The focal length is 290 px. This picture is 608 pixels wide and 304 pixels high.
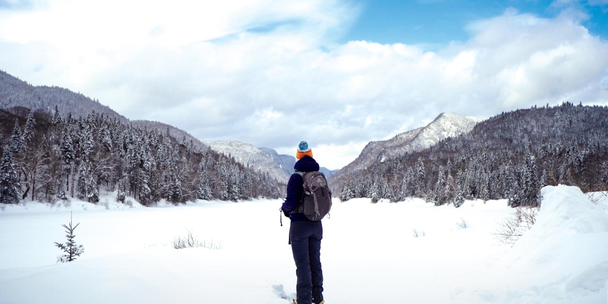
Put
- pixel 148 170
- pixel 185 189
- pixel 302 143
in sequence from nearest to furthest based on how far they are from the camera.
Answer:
pixel 302 143 → pixel 148 170 → pixel 185 189

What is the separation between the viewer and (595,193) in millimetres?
9094

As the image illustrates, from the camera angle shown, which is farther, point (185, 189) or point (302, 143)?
point (185, 189)

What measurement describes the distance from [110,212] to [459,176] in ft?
253

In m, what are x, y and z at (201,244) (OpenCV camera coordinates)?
(-3.61, 3.26, 10.01)

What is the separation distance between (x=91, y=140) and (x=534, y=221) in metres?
63.3

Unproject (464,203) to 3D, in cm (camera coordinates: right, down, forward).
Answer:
(3290, 1058, 5856)

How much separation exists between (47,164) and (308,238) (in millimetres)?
58621

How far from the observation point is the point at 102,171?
51.5 meters

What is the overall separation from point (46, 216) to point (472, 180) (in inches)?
3011

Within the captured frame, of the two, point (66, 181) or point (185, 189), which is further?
point (185, 189)

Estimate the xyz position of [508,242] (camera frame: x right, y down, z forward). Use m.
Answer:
(5.80, 2.56, 8.10)

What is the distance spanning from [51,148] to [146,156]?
48.5ft

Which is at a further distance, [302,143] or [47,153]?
[47,153]

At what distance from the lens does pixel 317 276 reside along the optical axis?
4.75m

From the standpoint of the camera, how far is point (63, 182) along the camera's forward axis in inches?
1946

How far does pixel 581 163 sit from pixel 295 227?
266 ft

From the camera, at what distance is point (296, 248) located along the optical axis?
15.1 ft

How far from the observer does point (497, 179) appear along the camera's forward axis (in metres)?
63.1

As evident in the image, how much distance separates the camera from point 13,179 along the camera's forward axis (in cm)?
3519

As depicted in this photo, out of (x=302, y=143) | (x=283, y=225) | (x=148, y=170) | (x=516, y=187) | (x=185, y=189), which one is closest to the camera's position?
(x=302, y=143)

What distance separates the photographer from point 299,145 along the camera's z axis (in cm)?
507

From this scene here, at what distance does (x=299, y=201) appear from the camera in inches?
183
